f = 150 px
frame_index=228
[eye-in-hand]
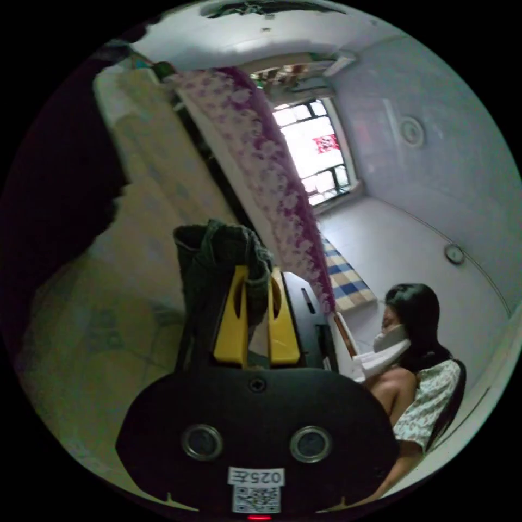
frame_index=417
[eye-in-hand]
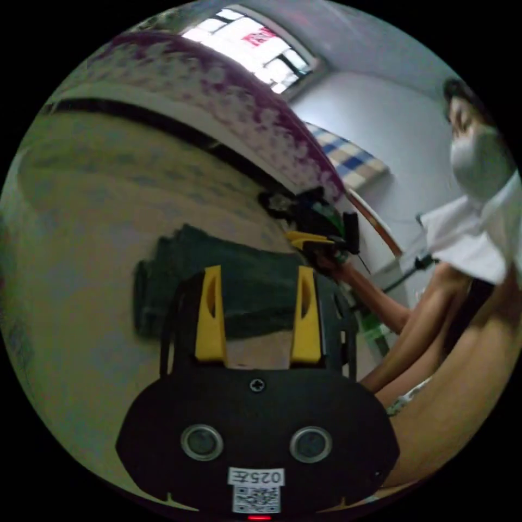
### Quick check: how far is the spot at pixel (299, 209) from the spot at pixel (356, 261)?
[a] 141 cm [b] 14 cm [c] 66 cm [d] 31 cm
[c] 66 cm

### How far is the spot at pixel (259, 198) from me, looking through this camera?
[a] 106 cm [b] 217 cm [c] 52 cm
[a] 106 cm

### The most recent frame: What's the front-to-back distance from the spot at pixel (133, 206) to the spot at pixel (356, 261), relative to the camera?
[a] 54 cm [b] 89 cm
[b] 89 cm

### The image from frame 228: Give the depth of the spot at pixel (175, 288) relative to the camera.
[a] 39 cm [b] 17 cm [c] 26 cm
[a] 39 cm

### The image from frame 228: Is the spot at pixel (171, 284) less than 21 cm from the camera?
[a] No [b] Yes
[a] No

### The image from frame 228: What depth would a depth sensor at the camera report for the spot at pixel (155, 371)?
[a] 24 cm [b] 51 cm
[a] 24 cm

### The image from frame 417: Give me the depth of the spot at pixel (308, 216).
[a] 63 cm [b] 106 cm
[b] 106 cm

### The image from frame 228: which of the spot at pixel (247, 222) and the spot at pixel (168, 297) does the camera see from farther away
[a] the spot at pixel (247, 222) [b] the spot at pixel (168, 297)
[a] the spot at pixel (247, 222)

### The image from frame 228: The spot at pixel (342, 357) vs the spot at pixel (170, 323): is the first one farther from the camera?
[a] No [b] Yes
[b] Yes

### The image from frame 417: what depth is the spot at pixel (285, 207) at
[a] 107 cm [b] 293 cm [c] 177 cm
[a] 107 cm

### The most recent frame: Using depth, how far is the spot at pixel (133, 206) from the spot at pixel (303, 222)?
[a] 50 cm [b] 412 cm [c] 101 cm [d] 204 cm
[c] 101 cm

